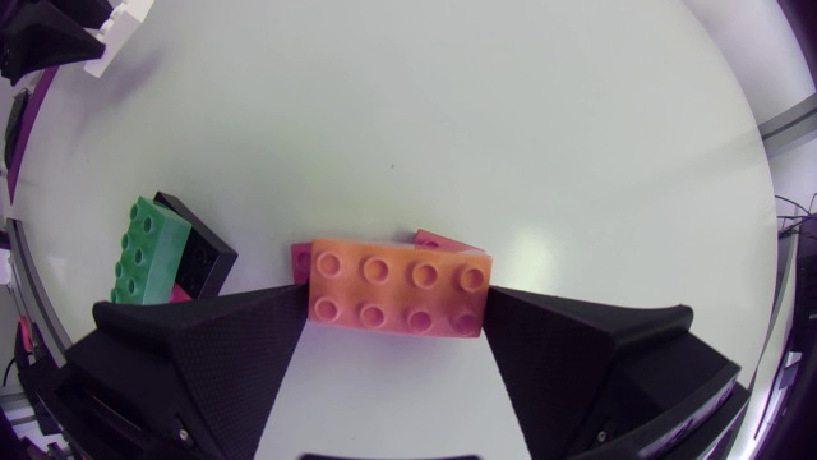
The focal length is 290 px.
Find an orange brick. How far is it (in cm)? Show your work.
Pixel: (389, 288)
Edges: (309, 281), (486, 296)
Apparent span = √((486 − 309)² + (296 − 281)²) = 178 px
Physical span ≈ 6.4 cm
Depth = focal length × physical span / apparent span = 290 × 6.4 / 178 = 10.4 cm
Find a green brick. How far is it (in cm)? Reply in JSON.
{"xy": [155, 240], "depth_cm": 9.6}
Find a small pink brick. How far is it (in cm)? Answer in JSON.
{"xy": [301, 248], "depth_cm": 12.1}
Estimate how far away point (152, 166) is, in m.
0.147
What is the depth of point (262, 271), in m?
0.138
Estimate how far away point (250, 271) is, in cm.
13.7
